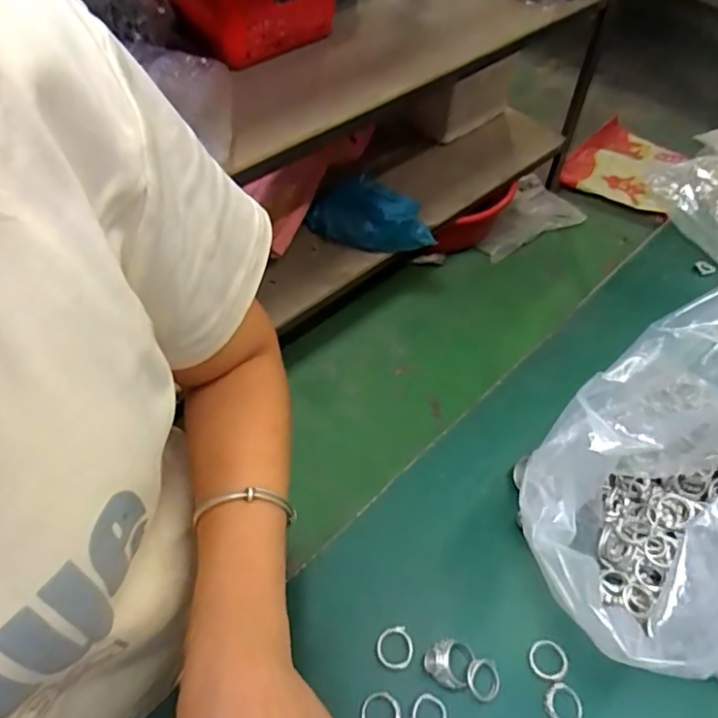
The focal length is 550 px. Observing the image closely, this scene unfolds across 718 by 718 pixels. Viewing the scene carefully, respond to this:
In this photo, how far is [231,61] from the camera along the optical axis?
950mm

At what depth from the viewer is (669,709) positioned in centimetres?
32.5

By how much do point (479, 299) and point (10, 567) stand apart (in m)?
1.350

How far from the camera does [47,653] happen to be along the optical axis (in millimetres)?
199

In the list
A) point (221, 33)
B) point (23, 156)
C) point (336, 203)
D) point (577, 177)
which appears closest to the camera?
point (23, 156)

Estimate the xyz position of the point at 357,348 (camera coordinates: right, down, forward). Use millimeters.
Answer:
(-4, -25, 1347)

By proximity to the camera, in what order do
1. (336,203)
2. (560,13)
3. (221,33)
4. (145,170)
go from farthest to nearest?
(336,203), (560,13), (221,33), (145,170)

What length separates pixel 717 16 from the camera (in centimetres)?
170.6

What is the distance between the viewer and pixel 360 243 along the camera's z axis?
127.1cm

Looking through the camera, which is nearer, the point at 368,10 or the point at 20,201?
the point at 20,201

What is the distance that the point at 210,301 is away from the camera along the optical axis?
30.7 centimetres

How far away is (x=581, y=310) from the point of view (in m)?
0.514

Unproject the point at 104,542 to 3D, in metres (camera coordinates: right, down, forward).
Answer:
(-0.098, 0.071, 0.214)

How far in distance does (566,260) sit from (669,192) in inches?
39.93

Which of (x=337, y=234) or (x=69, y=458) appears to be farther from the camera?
(x=337, y=234)

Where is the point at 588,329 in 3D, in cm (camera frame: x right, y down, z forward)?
(20.4, -2.6, 49.2)

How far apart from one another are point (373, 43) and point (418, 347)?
64.5cm

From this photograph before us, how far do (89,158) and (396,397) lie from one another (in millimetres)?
1101

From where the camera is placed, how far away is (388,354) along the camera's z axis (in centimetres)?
132.0

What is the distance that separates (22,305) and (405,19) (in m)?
1.138

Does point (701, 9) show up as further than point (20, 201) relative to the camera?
Yes

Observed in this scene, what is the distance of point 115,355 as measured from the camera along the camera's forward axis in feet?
0.725

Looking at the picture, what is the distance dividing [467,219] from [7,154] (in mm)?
1249
